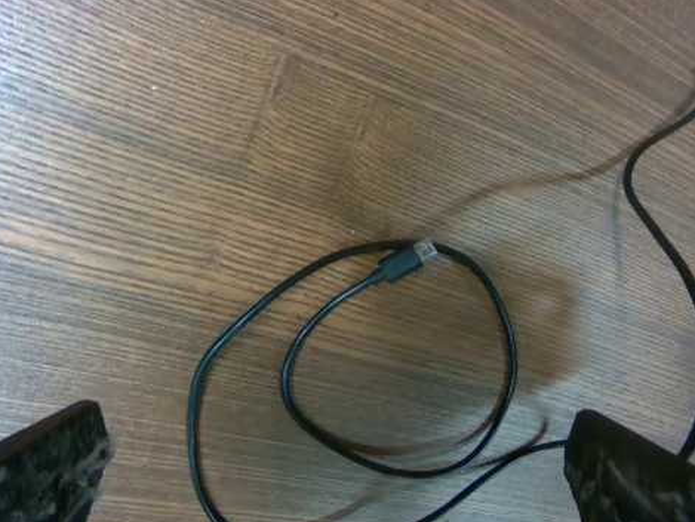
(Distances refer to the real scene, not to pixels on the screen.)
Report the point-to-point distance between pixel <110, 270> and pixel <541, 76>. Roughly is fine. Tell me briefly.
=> The distance of pixel <110, 270> from pixel <541, 76> is about 7 inches.
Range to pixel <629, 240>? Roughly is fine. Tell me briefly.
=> Along the camera's viewing axis, pixel <629, 240> is 9 inches out.
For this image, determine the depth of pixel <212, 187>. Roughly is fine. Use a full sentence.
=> From the viewpoint of this photo, pixel <212, 187> is 7 inches away.
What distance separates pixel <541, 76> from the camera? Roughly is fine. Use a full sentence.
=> The estimated depth of pixel <541, 76> from the camera is 8 inches.
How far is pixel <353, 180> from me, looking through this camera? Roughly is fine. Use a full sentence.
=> From where the picture was taken, pixel <353, 180> is about 7 inches away.
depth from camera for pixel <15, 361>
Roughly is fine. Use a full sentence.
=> Relative to the camera, pixel <15, 361> sits at a depth of 7 inches.
